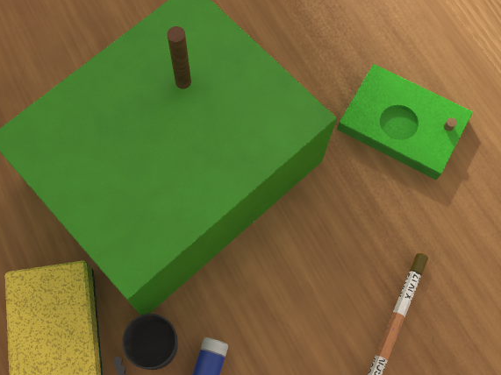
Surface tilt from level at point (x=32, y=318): 0 deg
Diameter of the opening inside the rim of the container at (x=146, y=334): 3 centimetres
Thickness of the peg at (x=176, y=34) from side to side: 1 centimetre
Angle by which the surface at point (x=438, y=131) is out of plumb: 90 deg
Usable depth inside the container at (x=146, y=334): 2 centimetres
